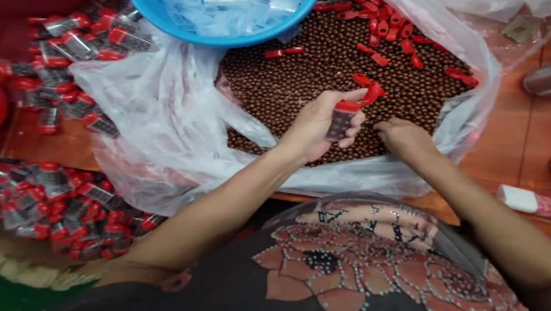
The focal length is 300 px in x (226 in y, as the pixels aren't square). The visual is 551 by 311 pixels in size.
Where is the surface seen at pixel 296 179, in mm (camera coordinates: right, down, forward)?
(38, 50, 530)

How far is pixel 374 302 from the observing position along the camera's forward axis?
0.191 metres

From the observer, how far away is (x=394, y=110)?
528 mm

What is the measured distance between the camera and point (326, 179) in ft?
1.698

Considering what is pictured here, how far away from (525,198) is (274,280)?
569mm

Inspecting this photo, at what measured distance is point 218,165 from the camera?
1.826 feet

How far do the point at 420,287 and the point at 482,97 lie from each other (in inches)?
17.46

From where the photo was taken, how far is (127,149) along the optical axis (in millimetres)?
649

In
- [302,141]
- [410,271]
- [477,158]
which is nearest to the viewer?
[410,271]

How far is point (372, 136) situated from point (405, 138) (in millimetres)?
97

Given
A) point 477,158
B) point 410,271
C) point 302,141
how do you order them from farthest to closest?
point 477,158 → point 302,141 → point 410,271

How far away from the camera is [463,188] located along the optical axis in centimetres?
38.1

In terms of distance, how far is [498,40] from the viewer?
0.502 metres

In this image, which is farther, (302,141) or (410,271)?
(302,141)

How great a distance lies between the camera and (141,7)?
47.1cm

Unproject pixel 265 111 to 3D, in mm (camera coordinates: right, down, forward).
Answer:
(-19, -116, 582)

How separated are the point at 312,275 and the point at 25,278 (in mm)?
888

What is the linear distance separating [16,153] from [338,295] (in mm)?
782

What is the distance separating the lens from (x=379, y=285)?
0.654 ft

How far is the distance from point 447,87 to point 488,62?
0.305ft

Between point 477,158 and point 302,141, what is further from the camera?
point 477,158

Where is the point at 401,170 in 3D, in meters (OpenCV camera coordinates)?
(0.220, 0.034, 0.520)
